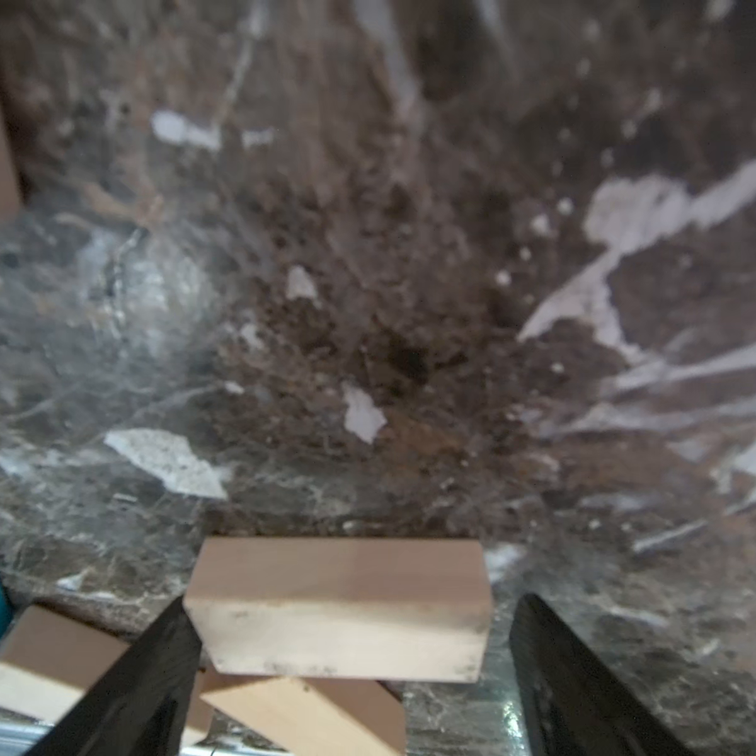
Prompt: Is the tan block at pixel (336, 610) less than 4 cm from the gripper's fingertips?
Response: Yep.

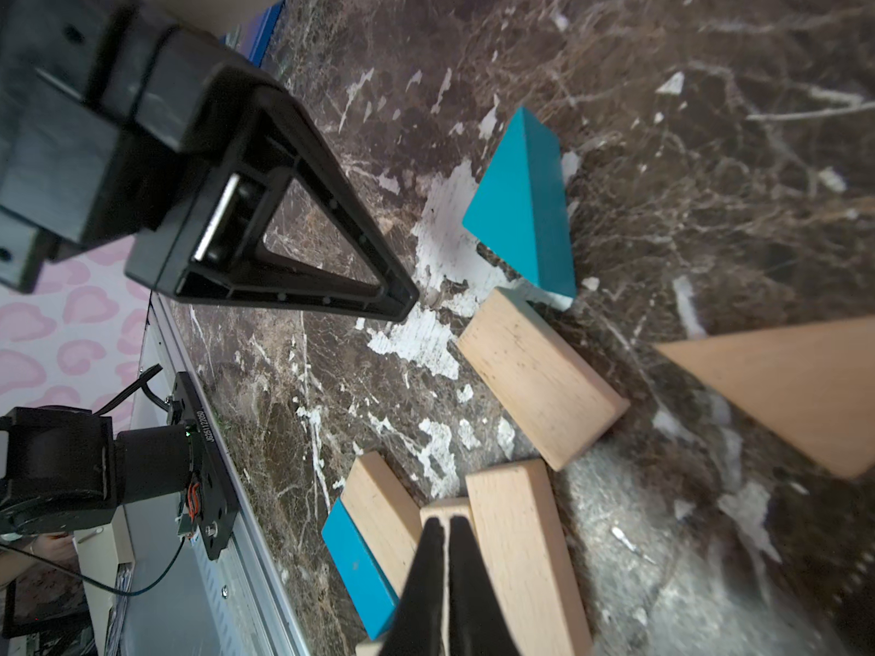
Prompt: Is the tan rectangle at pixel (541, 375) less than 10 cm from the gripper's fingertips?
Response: Yep.

